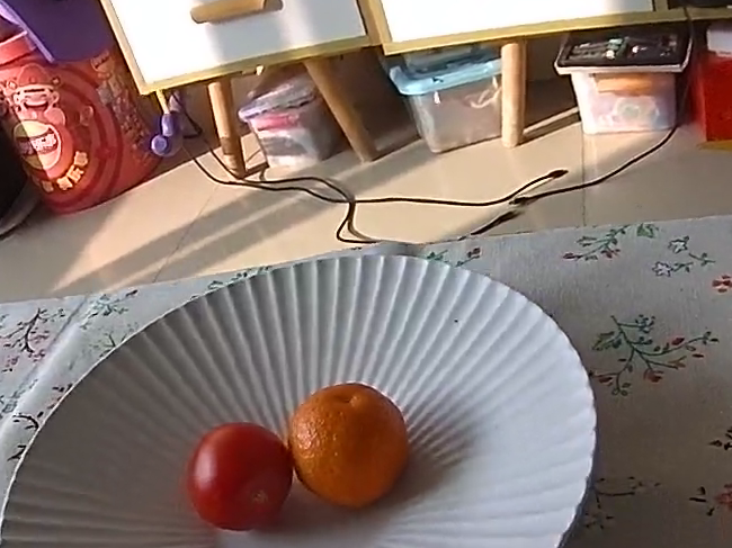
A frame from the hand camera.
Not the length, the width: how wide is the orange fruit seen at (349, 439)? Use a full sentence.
To grasp the orange fruit seen at (349, 439), the gripper must open about 3.9 centimetres.

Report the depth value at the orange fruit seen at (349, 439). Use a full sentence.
The distance from the camera to the orange fruit seen at (349, 439) is 27.3 centimetres.

